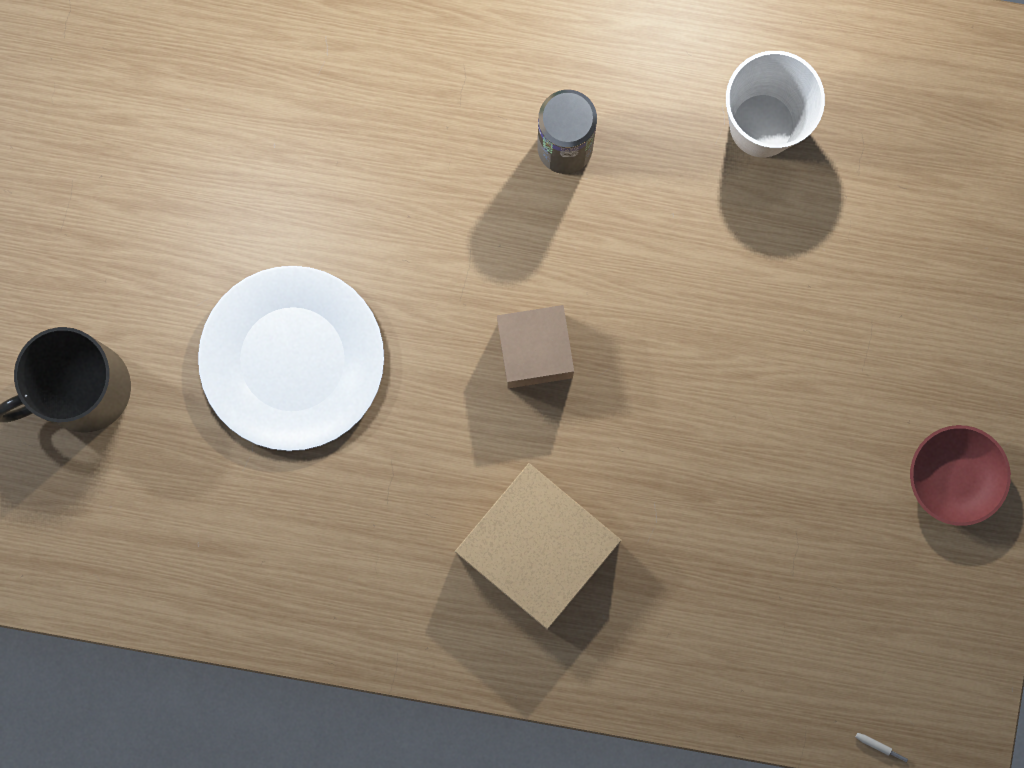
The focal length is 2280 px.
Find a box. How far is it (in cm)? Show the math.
Position in the image: (538, 546)
Endpoints: (491, 507), (584, 584)
Apparent span = sqrt((584 - 491)^2 + (584 - 507)^2) = 121 px
Actual span ≈ 11.1 cm
Distance from the camera = focal length * actual span / apparent span = 2280 * 11.1 / 121 = 209.2 cm
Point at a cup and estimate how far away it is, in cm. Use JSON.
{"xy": [773, 102], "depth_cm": 218.6}
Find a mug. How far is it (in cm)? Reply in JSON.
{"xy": [68, 381], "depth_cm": 216.2}
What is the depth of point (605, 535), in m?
2.100
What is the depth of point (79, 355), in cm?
216.5
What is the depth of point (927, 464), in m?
2.148
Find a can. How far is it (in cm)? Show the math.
Position in the image: (566, 131)
Endpoints: (538, 130), (594, 132)
Apparent span = sqrt((594 - 538)^2 + (132 - 130)^2) = 56 px
Actual span ≈ 5.0 cm
Distance from the camera = focal length * actual span / apparent span = 2280 * 5.0 / 56 = 203.6 cm
